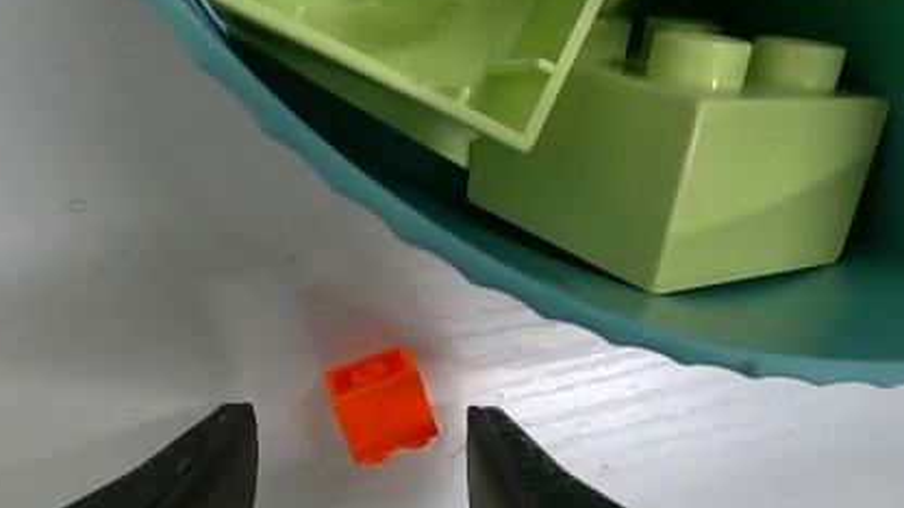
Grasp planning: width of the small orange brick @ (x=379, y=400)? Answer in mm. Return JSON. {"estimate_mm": 16}
